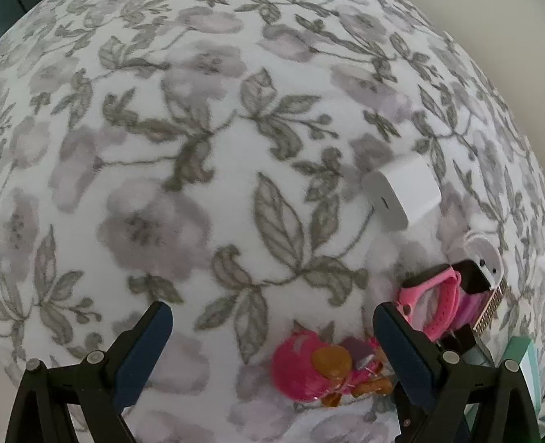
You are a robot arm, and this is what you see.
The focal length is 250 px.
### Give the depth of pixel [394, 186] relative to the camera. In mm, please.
141 mm.

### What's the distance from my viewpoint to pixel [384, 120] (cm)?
18.0 cm.

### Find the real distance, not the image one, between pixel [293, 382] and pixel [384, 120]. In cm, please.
19.6 cm.

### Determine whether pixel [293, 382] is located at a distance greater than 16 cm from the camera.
No.

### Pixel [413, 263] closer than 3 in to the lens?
No.

